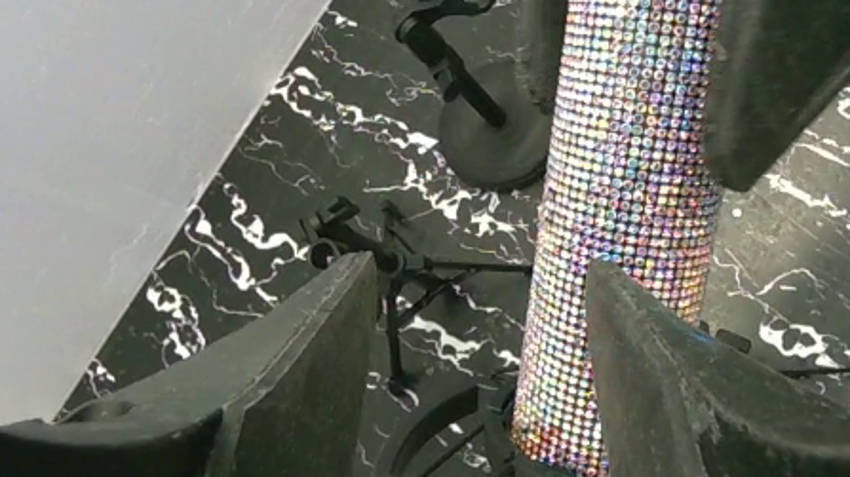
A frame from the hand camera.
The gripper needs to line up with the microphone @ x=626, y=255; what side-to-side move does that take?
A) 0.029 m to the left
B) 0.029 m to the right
B)
